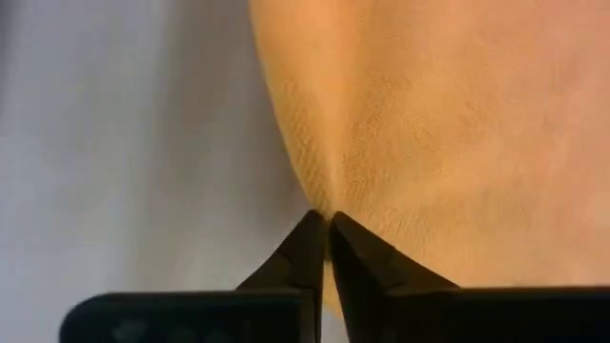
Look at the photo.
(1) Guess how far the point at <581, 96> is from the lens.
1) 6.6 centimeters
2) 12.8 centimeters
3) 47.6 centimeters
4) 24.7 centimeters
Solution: 2) 12.8 centimeters
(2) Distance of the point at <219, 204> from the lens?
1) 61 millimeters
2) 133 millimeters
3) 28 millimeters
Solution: 2) 133 millimeters
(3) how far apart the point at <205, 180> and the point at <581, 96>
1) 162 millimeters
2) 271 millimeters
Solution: 1) 162 millimeters
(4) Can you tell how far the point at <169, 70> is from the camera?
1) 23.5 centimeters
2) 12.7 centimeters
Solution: 2) 12.7 centimeters
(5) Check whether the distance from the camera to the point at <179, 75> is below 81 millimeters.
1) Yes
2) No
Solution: 2) No
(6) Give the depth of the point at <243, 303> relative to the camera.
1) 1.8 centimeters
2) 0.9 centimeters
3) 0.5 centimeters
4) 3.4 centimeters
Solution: 4) 3.4 centimeters
